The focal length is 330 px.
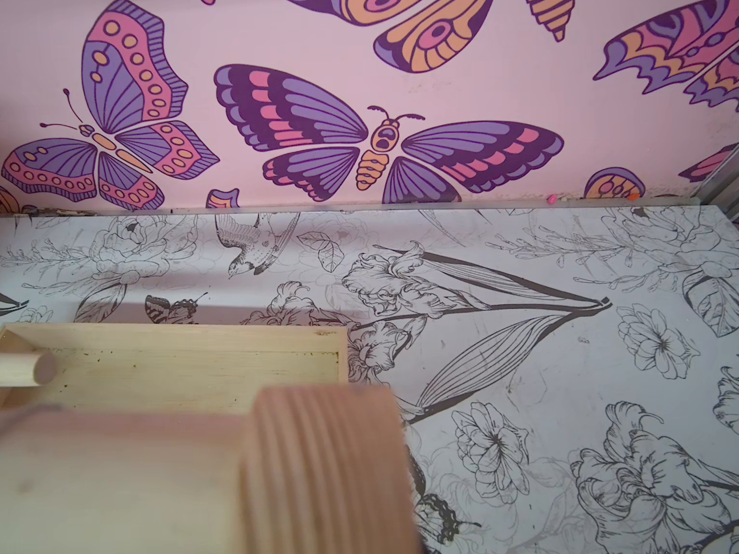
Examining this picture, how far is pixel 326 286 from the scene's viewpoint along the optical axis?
0.34 m

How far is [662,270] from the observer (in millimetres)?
368

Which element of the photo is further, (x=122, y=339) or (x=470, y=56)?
(x=470, y=56)

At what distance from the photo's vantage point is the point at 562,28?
0.31 m

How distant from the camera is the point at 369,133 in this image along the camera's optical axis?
0.37 m

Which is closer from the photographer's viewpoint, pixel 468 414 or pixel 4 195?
pixel 468 414

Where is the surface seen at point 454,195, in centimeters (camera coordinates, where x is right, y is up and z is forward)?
(10.6, 9.9, 44.0)

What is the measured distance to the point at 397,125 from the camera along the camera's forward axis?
0.36 m

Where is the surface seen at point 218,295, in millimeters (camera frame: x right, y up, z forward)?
(-163, -18, 332)

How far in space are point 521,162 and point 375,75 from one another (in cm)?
19.9

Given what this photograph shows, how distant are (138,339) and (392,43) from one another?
13.76 inches

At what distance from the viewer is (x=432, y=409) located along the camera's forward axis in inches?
11.12

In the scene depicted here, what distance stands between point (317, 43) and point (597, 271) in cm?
34.6

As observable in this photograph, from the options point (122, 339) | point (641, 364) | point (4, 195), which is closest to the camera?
point (122, 339)

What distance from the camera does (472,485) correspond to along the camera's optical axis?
255mm

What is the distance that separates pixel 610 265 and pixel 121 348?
0.49m

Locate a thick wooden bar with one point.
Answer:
(69, 485)

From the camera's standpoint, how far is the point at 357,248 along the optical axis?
0.37m
